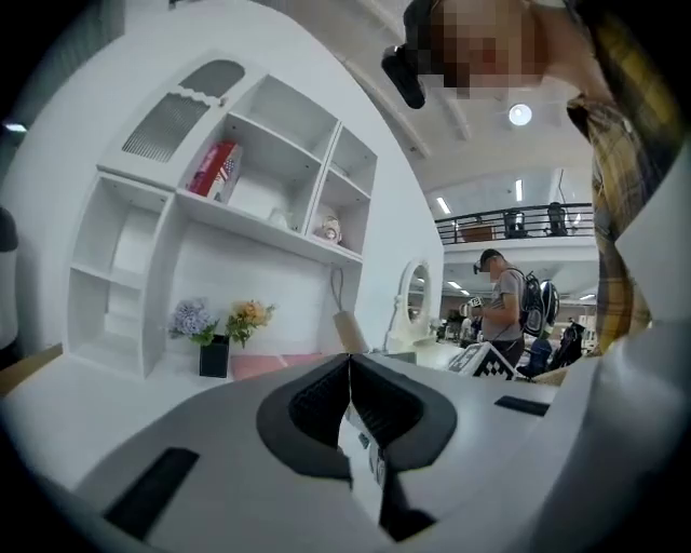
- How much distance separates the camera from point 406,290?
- 1306 mm
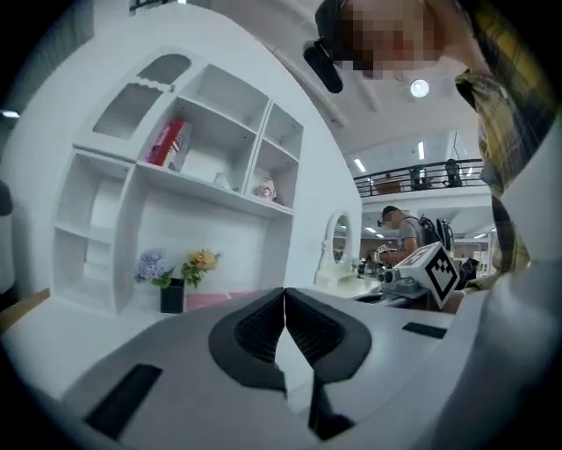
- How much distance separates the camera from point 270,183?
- 742 mm
